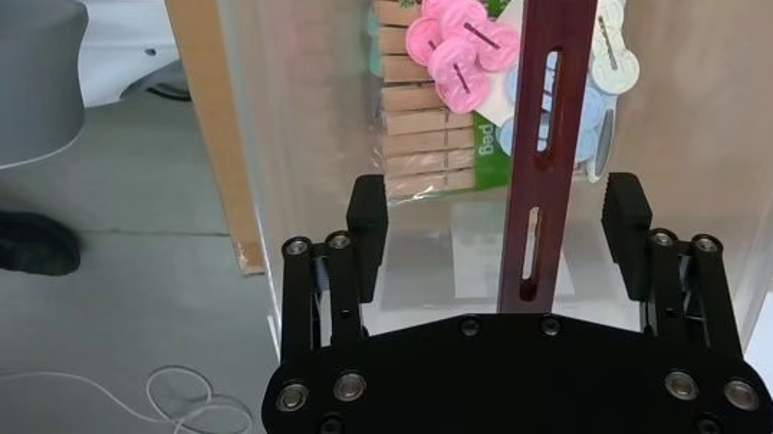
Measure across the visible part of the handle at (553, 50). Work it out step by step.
Actual span: about 2.0 cm
Endpoints: (521, 47), (590, 54)
Span in pixels = sqrt((590 - 521)^2 + (54 - 47)^2) = 69 px
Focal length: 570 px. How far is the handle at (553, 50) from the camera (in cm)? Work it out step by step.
Distance = focal length * actual span / span in pixels = 570 * 2.0 / 69 = 16.5 cm
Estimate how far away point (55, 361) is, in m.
1.149
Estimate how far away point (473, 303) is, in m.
0.284
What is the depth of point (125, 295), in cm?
107.3
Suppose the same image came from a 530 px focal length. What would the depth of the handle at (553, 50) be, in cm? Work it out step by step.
Distance = focal length * actual span / span in pixels = 530 * 2.0 / 69 = 15.4 cm
